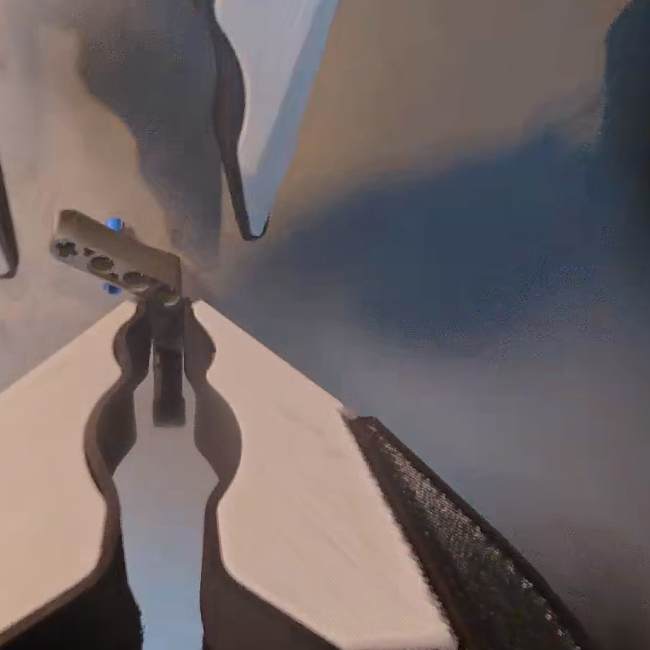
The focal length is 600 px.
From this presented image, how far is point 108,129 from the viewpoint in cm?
15.8

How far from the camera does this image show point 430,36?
0.181 meters

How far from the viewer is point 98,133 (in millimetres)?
157

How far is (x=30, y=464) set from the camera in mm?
77

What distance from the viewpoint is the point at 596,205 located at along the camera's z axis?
20.4cm
